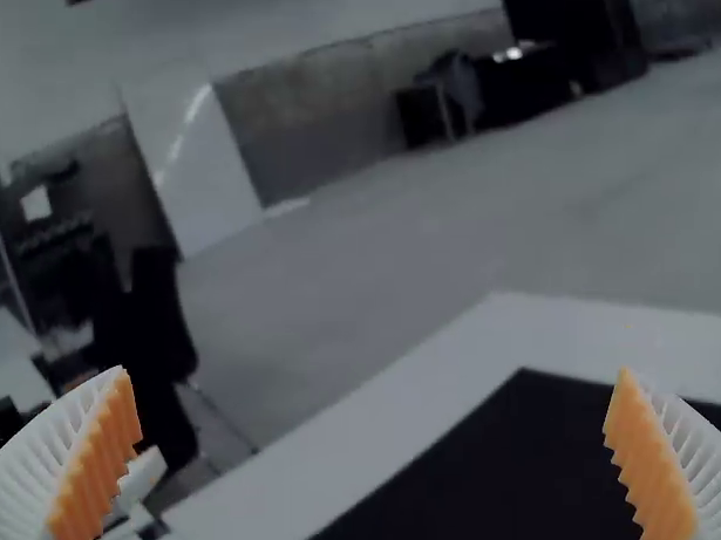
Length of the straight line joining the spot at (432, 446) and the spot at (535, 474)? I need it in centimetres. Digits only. 17.3
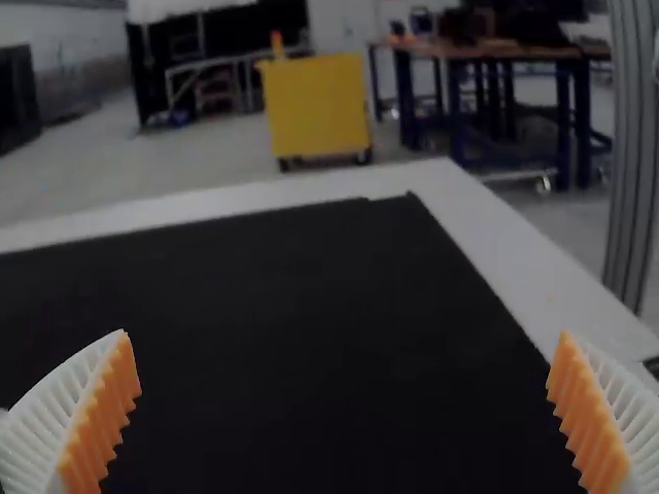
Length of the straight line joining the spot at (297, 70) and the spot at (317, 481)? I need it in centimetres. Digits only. 420.2
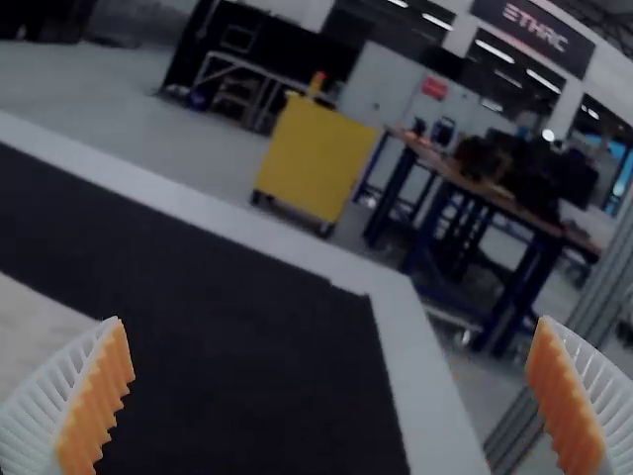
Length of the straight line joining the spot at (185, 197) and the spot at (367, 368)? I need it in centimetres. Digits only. 59.4
